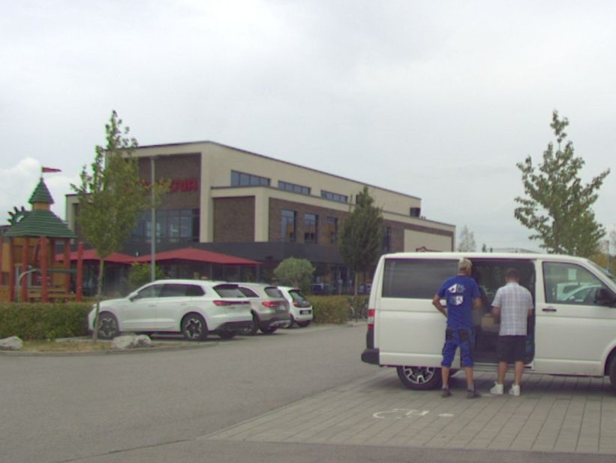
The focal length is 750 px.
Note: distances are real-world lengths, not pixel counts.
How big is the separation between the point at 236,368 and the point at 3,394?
423 cm

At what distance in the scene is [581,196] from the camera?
1731 cm

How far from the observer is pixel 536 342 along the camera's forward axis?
1031cm

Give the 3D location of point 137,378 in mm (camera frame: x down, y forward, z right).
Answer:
(2384, 12918, -2778)

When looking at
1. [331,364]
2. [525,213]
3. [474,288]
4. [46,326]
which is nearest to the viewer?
[474,288]

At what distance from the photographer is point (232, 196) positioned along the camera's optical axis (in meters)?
43.0

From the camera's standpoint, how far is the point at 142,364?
1568 centimetres

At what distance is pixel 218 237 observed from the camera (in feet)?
143

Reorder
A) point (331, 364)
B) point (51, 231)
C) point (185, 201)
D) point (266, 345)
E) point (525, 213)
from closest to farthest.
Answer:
point (331, 364) → point (525, 213) → point (266, 345) → point (51, 231) → point (185, 201)

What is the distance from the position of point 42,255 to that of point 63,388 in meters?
18.8

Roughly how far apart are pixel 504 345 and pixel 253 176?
3809 centimetres

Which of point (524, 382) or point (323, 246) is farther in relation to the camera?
point (323, 246)

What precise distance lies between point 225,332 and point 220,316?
59cm

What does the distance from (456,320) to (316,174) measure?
43.9 meters

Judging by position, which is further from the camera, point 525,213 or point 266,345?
point 266,345

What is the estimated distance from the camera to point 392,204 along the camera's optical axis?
6354 cm

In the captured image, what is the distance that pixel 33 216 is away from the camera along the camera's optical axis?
27374 mm

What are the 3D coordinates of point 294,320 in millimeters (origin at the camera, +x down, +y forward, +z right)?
(3172, 27754, -447)

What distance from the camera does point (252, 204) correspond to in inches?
1673

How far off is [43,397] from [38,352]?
791cm

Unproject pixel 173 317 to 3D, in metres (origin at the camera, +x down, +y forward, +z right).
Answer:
(2.34, 21.61, -3.67)

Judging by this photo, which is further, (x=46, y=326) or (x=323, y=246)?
(x=323, y=246)

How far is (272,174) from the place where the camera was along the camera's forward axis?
48943 millimetres
